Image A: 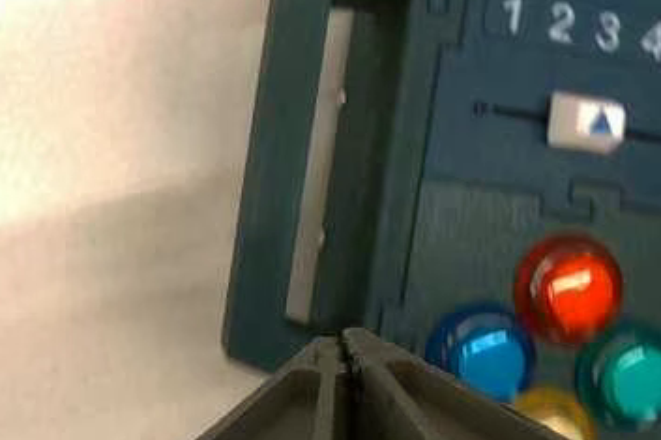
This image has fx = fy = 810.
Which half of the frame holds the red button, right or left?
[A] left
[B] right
[B]
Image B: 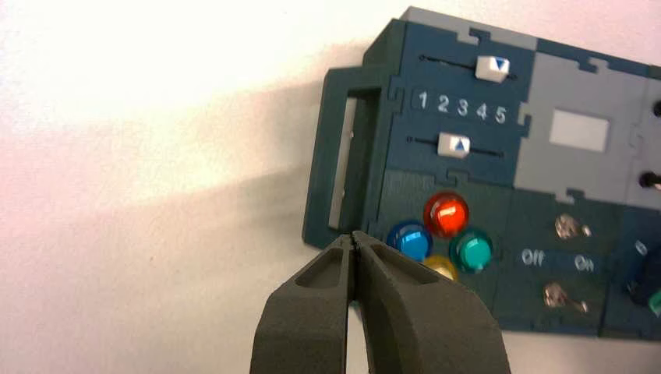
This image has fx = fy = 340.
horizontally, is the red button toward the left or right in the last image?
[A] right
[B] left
[A]
